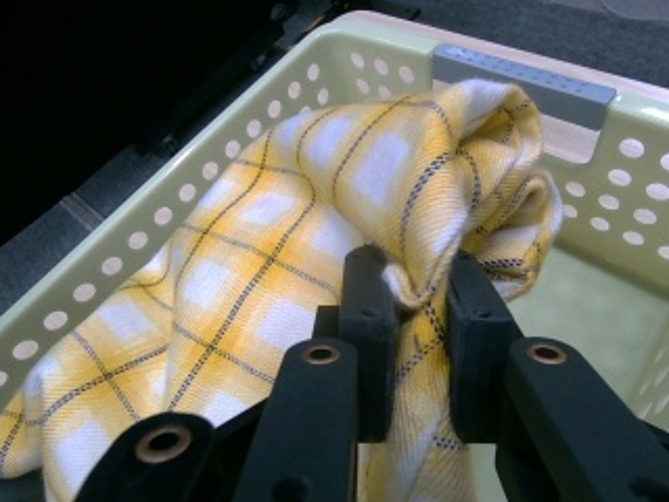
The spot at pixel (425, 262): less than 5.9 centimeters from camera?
nope
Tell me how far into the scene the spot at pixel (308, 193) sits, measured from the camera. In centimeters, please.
Its depth is about 12.5 centimeters.
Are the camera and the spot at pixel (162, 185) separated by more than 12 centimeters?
yep
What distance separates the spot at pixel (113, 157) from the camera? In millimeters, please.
1358 millimeters from the camera.
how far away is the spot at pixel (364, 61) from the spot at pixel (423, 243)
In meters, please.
That's roughly 0.174 meters.
